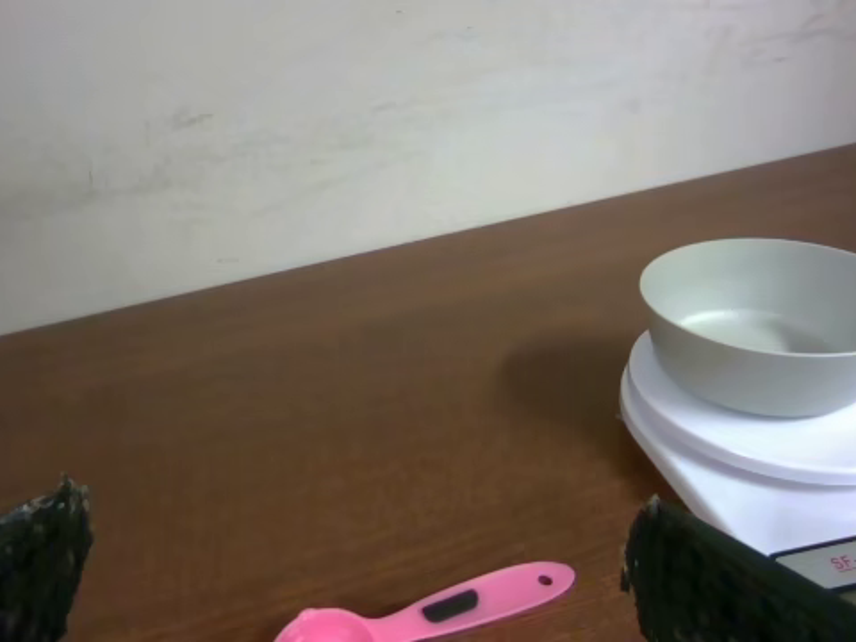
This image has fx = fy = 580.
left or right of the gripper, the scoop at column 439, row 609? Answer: Confirmed: right.
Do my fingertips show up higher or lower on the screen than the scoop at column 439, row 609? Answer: The fingertips are higher in the image.
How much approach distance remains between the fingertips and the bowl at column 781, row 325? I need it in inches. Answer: Approx. 8.9 in.
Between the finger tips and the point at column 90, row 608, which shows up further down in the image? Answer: In the image, the point at column 90, row 608 appears further down.
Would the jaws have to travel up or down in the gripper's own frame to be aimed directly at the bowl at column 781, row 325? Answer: In the end effector's frame, pointing straight at the bowl at column 781, row 325 requires the gripper to move down.
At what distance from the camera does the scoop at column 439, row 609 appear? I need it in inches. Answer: It's 10.3 in away.
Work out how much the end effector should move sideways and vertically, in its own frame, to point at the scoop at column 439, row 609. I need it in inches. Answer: Shift 1.3 in to the right and 6.3 in down.
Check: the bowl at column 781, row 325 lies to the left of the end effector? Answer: Nope
